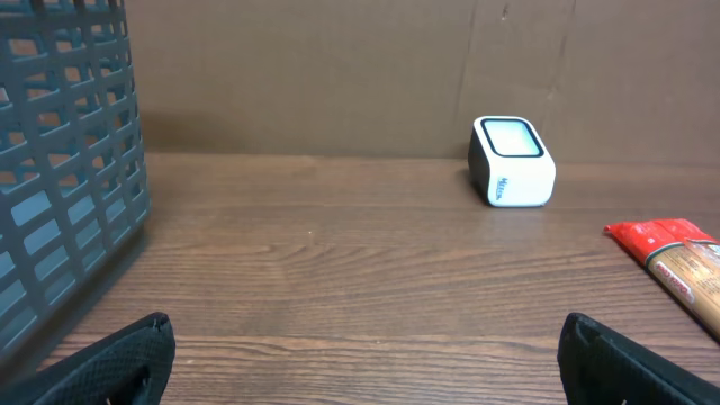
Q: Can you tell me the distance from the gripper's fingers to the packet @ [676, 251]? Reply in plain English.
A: Around 0.415 m to the packet @ [676, 251].
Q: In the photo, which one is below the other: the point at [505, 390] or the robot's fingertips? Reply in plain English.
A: The point at [505, 390] appears below the robot's fingertips in the photo.
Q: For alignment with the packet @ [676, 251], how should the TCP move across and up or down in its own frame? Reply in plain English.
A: The gripper should go 0.316 m to the right and 0.130 m down.
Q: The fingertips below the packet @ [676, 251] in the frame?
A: Yes.
